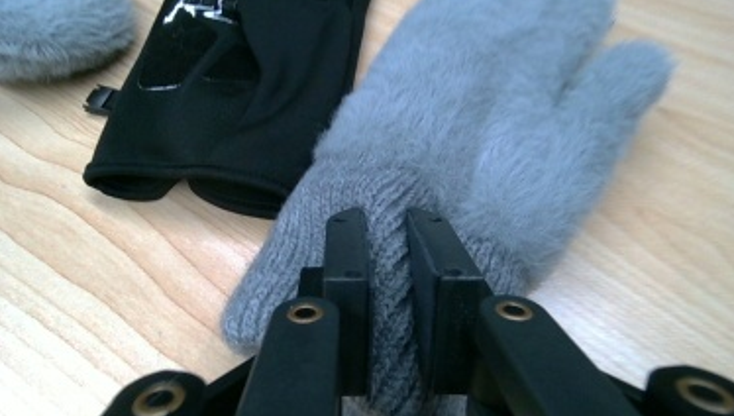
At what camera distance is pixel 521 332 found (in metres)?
0.06

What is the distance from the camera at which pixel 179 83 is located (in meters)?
0.17

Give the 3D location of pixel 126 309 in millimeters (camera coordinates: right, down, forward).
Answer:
(-80, 33, 137)

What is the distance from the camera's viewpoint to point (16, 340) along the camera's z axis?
0.427ft

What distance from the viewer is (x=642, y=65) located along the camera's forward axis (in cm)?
16.9

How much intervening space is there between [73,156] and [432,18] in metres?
0.16

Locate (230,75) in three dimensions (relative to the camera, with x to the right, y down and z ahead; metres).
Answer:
(-0.057, -0.055, 0.175)

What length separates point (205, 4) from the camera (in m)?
0.20

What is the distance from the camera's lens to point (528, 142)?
15.5 cm

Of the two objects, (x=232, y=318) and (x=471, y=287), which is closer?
(x=471, y=287)

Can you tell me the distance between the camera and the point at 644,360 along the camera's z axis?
0.439 ft

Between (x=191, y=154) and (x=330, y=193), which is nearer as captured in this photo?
(x=330, y=193)

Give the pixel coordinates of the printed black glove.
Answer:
[238,97]

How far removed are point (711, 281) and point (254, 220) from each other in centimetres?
16.0

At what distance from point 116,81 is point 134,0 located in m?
0.06

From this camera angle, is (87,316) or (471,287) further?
(87,316)

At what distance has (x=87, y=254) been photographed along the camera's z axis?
0.479ft

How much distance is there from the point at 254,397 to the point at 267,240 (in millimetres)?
71
